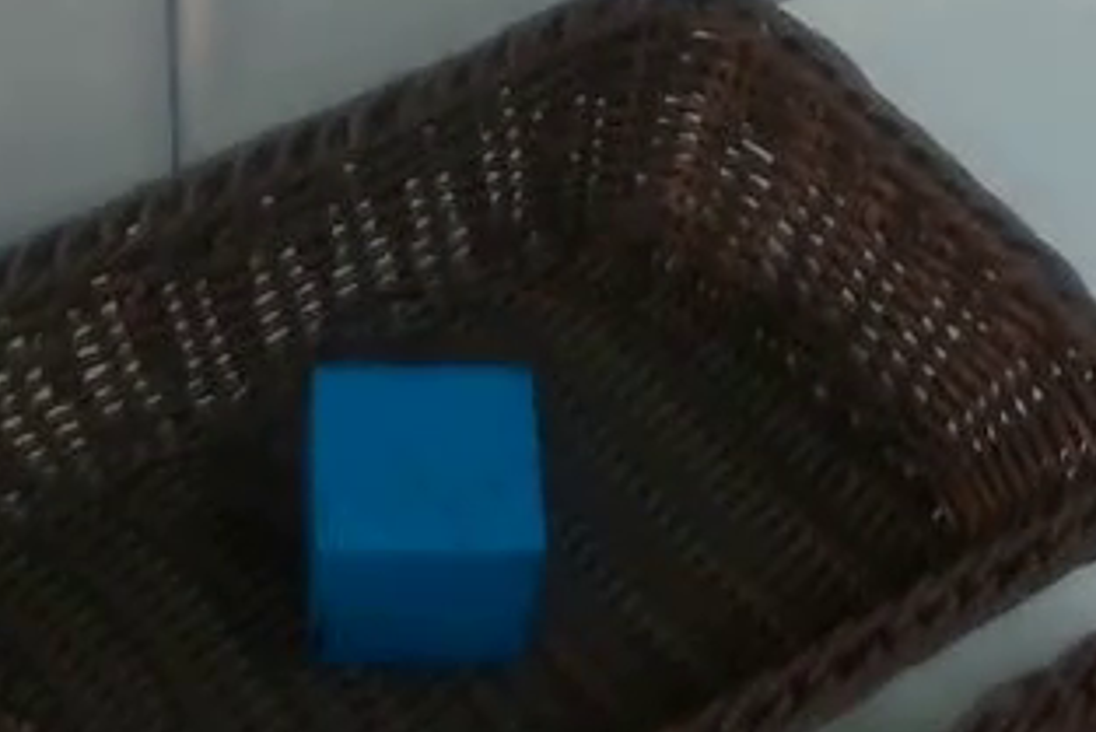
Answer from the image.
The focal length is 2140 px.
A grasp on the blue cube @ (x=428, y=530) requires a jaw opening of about 5.0 cm.
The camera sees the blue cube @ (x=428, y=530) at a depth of 45.2 cm.
